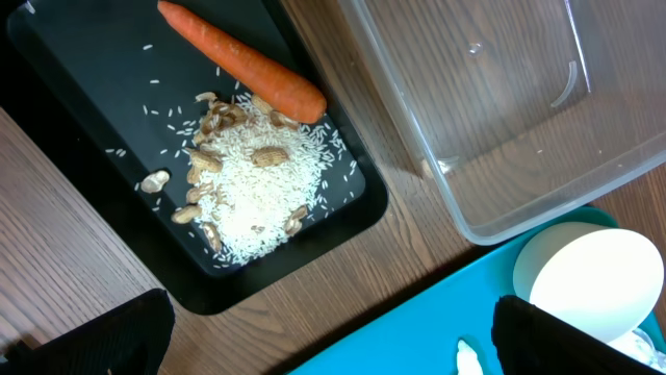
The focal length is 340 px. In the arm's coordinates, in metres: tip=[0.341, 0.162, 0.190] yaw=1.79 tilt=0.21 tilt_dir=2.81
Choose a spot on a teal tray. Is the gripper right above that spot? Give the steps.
Teal tray: pixel (406, 344)
Going straight down, the gripper lands at: (308, 166)
Error right in the picture ≈ 0.098 m
Error up in the picture ≈ -0.189 m
Picture right, in the arm's axes = (cos(yaw), sin(yaw)) = (cos(1.79), sin(1.79)) = (-0.217, 0.976)
Picture up, in the arm's axes = (-sin(yaw), cos(yaw)) = (-0.976, -0.217)
Move = error right × picture right + error up × picture up = 0.098 × (-0.217, 0.976) + (-0.189) × (-0.976, -0.217) = (0.163, 0.137) m
Goal = tip + move = (0.341, 0.162) + (0.163, 0.137) = (0.504, 0.299) m
Length of the move = √(0.163² + 0.137²) = 0.213 m
Lined up (within 0.02 m)? 0.213 ≥ 0.02, so no
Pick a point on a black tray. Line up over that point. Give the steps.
Black tray: pixel (77, 64)
Going straight down, the gripper lands at: (308, 166)
Error right in the picture ≈ -0.168 m
Error up in the picture ≈ 0.076 m
Picture right, in the arm's axes = (cos(yaw), sin(yaw)) = (cos(1.79), sin(1.79)) = (-0.217, 0.976)
Picture up, in the arm's axes = (-sin(yaw), cos(yaw)) = (-0.976, -0.217)
Move = error right × picture right + error up × picture up = -0.168 × (-0.217, 0.976) + 0.076 × (-0.976, -0.217) = (-0.038, -0.180) m
Goal = tip + move = (0.341, 0.162) + (-0.038, -0.180) = (0.303, -0.018) m
Length of the move = √((-0.038)² + (-0.180)²) = 0.184 m
Lined up to begin with (within 0.02 m)? 0.184 ≥ 0.02, so no
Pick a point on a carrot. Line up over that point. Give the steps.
Carrot: pixel (292, 95)
Going straight down, the gripper lands at: (308, 166)
Error right in the picture ≈ -0.012 m
Error up in the picture ≈ 0.056 m
Picture right, in the arm's axes = (cos(yaw), sin(yaw)) = (cos(1.79), sin(1.79)) = (-0.217, 0.976)
Picture up, in the arm's axes = (-sin(yaw), cos(yaw)) = (-0.976, -0.217)
Move = error right × picture right + error up × picture up = -0.012 × (-0.217, 0.976) + 0.056 × (-0.976, -0.217) = (-0.052, -0.024) m
Goal = tip + move = (0.341, 0.162) + (-0.052, -0.024) = (0.289, 0.138) m
Length of the move = √((-0.052)² + (-0.024)²) = 0.057 m
Lined up to begin with (within 0.02 m)? 0.057 ≥ 0.02, so no
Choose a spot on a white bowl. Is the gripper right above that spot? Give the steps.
White bowl: pixel (588, 271)
Going straight down, the gripper lands at: (308, 166)
Error right in the picture ≈ 0.235 m
Error up in the picture ≈ -0.085 m
Picture right, in the arm's axes = (cos(yaw), sin(yaw)) = (cos(1.79), sin(1.79)) = (-0.217, 0.976)
Picture up, in the arm's axes = (-sin(yaw), cos(yaw)) = (-0.976, -0.217)
Move = error right × picture right + error up × picture up = 0.235 × (-0.217, 0.976) + (-0.085) × (-0.976, -0.217) = (0.032, 0.248) m
Goal = tip + move = (0.341, 0.162) + (0.032, 0.248) = (0.373, 0.410) m
Length of the move = √(0.032² + 0.248²) = 0.250 m
Lined up (within 0.02 m)? 0.250 ≥ 0.02, so no
